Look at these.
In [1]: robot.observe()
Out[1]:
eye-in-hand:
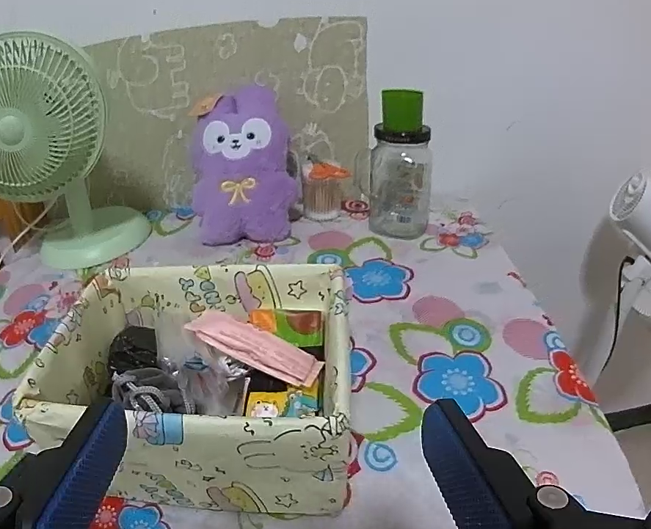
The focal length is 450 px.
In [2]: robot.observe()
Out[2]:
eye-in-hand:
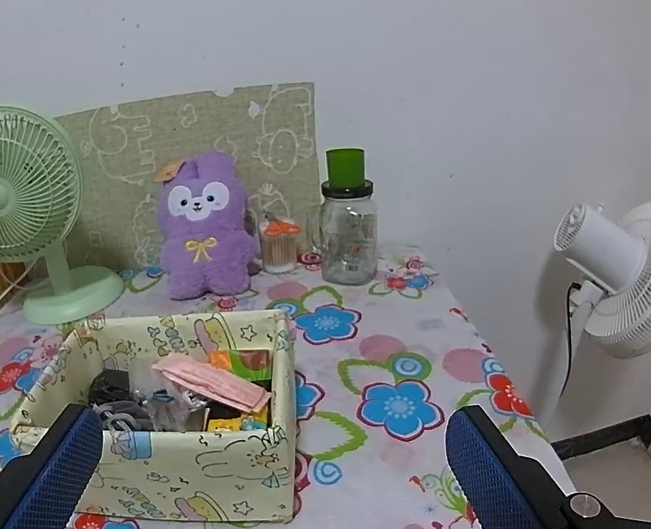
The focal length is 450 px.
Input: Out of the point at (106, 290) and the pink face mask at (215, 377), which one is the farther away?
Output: the point at (106, 290)
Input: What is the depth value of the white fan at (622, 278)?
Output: ~64.3 cm
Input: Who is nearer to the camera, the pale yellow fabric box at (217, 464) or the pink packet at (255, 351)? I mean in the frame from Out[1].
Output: the pale yellow fabric box
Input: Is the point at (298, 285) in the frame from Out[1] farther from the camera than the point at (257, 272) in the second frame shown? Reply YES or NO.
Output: NO
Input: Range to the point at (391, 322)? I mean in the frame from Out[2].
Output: ~54.6 cm
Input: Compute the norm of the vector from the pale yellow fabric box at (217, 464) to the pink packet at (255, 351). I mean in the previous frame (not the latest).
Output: ~8.2 cm
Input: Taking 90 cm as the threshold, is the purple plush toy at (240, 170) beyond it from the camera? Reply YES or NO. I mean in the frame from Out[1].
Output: NO
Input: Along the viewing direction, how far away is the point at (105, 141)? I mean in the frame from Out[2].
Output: ~65.9 cm
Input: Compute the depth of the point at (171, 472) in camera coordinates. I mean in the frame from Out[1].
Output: ~22.7 cm
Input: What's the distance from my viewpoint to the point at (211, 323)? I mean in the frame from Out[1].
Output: ~29.5 cm
